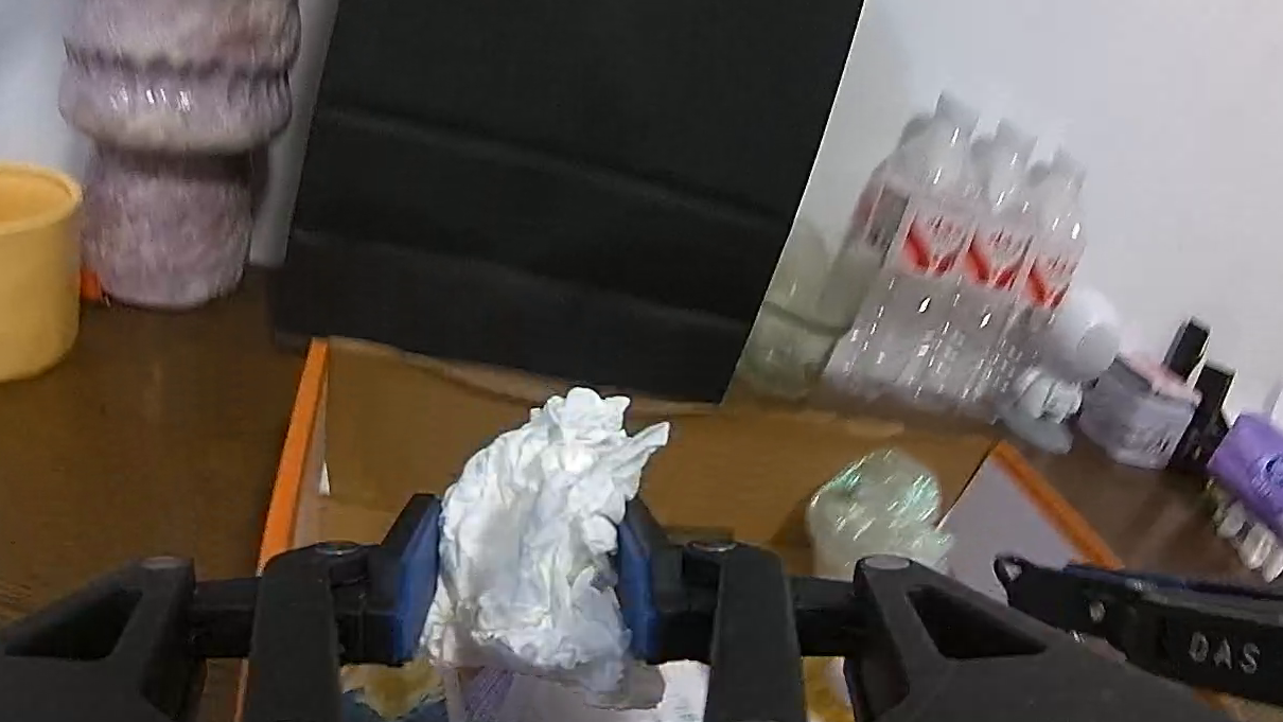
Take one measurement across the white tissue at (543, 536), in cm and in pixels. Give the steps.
Real size: about 2.8 cm
Edges: (442, 520), (614, 547)
Apparent size = sqrt((614 - 442)^2 + (547 - 520)^2) = 174 px
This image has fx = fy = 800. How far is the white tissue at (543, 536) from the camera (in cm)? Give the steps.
Distance from the camera = focal length * real size / apparent size = 800 * 2.8 / 174 = 12.9 cm
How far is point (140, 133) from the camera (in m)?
0.347
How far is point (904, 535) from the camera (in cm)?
29.4
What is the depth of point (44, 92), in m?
0.450
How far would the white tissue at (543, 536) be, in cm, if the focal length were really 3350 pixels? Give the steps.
Distance from the camera = focal length * real size / apparent size = 3350 * 2.8 / 174 = 53.9 cm
